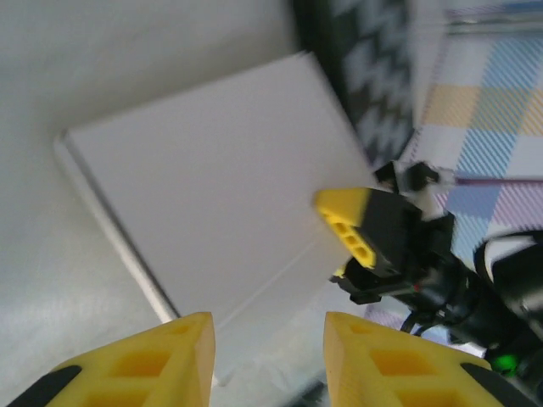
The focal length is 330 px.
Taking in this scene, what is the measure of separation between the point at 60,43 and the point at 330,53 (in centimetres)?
22.3

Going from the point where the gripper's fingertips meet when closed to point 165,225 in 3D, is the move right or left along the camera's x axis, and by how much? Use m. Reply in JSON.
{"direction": "left", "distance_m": 0.058}

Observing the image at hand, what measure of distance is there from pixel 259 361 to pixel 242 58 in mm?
357

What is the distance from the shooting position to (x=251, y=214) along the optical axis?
0.22m

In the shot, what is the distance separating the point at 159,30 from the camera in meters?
0.21

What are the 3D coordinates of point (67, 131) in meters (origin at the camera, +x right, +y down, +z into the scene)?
(-0.113, -0.041, 0.187)

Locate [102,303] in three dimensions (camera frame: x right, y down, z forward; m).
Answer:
(-0.115, 0.069, 0.232)

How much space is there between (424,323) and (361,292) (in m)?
0.06

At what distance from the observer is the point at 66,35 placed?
0.575 feet

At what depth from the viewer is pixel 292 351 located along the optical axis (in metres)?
0.49

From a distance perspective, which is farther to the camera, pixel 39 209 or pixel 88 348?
pixel 88 348

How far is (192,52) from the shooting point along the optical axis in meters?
0.23

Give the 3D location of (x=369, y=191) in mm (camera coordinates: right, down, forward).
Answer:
(76, -10, 245)

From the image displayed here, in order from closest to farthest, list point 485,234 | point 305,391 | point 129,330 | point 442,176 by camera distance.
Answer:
1. point 129,330
2. point 442,176
3. point 305,391
4. point 485,234

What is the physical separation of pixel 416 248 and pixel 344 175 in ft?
0.26

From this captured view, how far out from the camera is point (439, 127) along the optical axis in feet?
2.39

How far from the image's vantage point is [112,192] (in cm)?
17.8

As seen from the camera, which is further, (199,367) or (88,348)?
(88,348)

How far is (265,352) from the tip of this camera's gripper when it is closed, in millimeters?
372

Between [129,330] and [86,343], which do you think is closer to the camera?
[86,343]

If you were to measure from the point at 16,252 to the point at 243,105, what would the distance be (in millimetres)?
163

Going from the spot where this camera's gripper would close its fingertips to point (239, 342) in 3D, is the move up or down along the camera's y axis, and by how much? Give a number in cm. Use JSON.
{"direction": "down", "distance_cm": 5.0}

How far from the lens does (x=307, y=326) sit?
0.51 meters

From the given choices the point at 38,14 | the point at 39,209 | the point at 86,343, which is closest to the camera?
the point at 38,14

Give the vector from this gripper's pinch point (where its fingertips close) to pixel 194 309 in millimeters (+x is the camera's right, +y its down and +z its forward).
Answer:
(-42, 25, 98)

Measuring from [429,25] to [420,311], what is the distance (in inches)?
20.82

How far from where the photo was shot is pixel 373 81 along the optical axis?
1.224 ft
